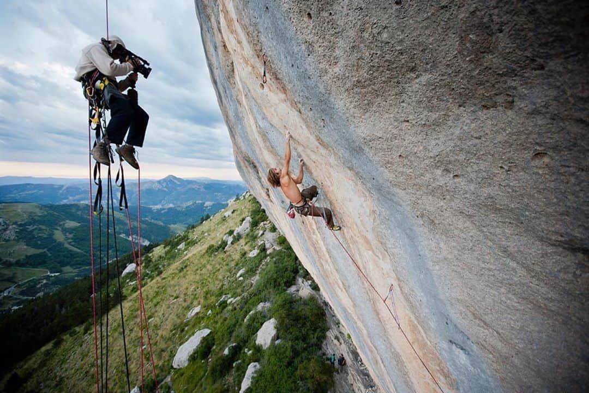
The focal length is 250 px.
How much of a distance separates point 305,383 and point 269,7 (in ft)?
44.2

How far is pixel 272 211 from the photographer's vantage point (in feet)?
34.5

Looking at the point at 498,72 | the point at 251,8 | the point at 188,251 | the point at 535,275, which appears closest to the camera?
the point at 498,72

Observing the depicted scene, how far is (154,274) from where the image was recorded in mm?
35031

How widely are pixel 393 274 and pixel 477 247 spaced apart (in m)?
1.57

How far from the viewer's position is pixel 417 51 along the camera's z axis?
216 centimetres

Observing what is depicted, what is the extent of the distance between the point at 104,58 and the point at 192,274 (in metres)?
27.5

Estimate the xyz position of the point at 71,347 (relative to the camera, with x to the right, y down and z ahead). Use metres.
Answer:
(-25.71, 17.36, 28.72)

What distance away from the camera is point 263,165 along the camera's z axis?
7270mm

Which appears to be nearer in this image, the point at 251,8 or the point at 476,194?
the point at 476,194

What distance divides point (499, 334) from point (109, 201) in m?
7.95

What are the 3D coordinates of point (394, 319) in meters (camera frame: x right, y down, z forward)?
(1.84, 2.26, 4.61)

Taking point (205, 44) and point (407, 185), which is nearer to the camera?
point (407, 185)

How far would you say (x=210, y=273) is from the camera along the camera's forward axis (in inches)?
1022

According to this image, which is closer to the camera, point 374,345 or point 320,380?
point 374,345

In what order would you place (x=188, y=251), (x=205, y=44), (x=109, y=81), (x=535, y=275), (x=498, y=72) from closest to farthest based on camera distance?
(x=498, y=72) → (x=535, y=275) → (x=109, y=81) → (x=205, y=44) → (x=188, y=251)

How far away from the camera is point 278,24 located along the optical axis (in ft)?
10.1

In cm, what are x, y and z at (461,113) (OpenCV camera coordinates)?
(150, -75, 224)

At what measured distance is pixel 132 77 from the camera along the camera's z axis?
501 cm

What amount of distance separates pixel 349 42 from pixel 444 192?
6.16 feet

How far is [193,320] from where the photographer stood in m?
20.8

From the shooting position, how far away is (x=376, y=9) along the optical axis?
2.15 m

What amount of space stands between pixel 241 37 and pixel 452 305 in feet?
17.0
